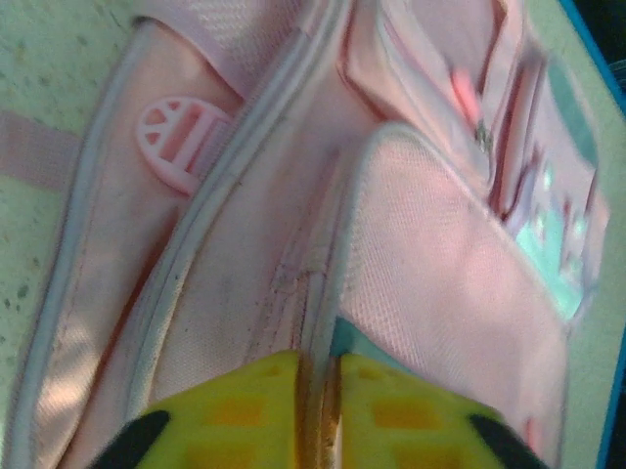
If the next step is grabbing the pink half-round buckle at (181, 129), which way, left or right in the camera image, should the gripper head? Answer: left
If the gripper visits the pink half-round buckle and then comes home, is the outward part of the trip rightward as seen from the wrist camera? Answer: no
